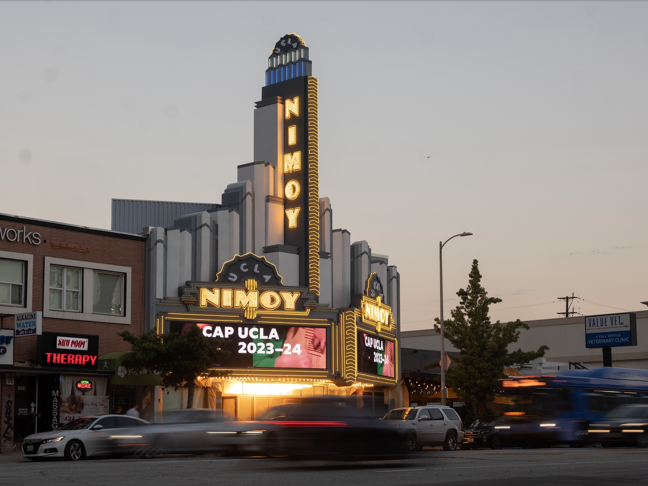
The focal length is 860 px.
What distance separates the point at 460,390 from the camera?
47.1m

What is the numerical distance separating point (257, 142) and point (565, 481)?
33.7m

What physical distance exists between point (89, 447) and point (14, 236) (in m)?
13.7

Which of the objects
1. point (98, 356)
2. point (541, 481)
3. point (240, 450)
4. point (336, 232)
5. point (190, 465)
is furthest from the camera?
point (336, 232)

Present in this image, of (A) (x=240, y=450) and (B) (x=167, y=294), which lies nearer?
(A) (x=240, y=450)

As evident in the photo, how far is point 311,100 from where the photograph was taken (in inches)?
1772

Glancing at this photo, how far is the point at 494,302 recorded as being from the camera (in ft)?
155

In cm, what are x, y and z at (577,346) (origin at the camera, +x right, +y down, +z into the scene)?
(2328, 951, 7886)

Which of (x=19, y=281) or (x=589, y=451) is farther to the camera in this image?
(x=19, y=281)

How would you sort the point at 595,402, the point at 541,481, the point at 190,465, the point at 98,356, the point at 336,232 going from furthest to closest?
the point at 336,232
the point at 98,356
the point at 595,402
the point at 190,465
the point at 541,481

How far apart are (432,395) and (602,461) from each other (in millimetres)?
36683

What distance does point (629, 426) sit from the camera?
101ft

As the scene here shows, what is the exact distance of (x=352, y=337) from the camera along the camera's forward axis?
44.1m

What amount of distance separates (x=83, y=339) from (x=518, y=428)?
1766 centimetres

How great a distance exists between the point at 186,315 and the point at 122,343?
350cm

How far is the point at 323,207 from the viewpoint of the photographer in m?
46.5

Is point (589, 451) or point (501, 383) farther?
point (501, 383)

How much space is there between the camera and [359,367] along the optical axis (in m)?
45.2

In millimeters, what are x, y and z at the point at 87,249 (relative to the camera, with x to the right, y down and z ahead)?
(-10211, 296, 36833)

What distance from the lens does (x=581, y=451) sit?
24.4m

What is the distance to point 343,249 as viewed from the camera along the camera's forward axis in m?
47.8

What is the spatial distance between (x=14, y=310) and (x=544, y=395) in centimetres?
2057

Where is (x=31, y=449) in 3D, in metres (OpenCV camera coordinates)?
(-8.30, 5.85, 24.17)
